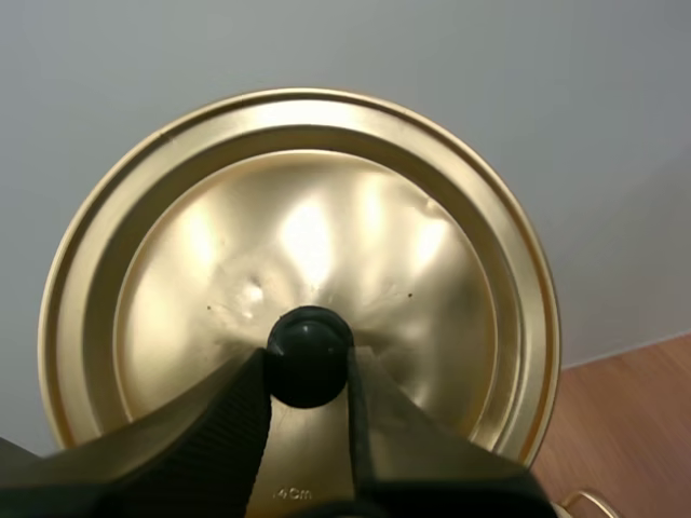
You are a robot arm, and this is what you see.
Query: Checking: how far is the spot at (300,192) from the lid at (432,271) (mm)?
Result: 56
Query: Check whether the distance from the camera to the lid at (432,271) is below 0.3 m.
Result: Yep.
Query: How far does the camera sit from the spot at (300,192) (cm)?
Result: 15.3
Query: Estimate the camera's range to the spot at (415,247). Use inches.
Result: 6.0
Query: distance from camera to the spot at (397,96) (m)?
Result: 0.264
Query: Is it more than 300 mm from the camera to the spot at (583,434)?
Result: Yep.
